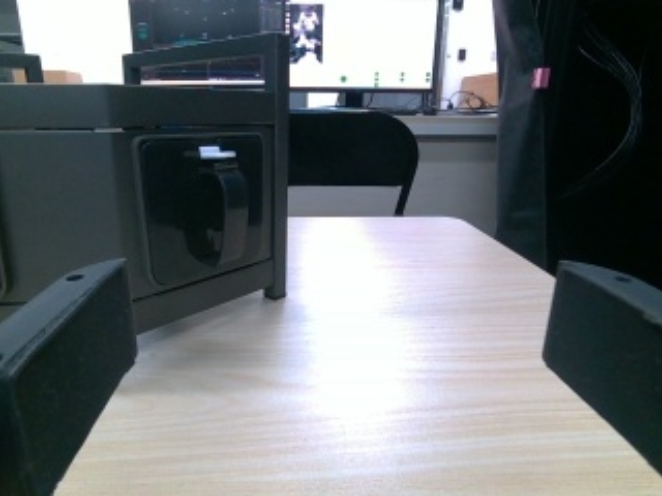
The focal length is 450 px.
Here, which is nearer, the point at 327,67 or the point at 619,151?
the point at 619,151

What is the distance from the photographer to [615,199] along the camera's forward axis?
128.3cm

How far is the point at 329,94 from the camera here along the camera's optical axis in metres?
1.888

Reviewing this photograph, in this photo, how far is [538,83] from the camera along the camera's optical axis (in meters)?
1.289

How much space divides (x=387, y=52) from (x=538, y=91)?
27.89 inches

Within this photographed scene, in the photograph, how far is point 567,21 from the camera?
1.250 m

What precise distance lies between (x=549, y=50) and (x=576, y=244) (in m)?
0.554

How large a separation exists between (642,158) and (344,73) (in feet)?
3.511

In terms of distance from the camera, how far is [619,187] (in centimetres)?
127.2

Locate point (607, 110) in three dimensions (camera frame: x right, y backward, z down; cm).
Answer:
(75.3, -128.4, -37.7)

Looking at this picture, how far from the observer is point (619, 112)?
1.260 meters

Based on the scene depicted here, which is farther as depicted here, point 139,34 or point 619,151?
point 139,34

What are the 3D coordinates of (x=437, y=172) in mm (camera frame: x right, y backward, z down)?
(388, -1688, -277)

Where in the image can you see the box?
(69,207)

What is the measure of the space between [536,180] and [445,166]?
0.390m

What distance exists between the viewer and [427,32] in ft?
5.878

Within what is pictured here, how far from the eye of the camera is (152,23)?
1.718 m
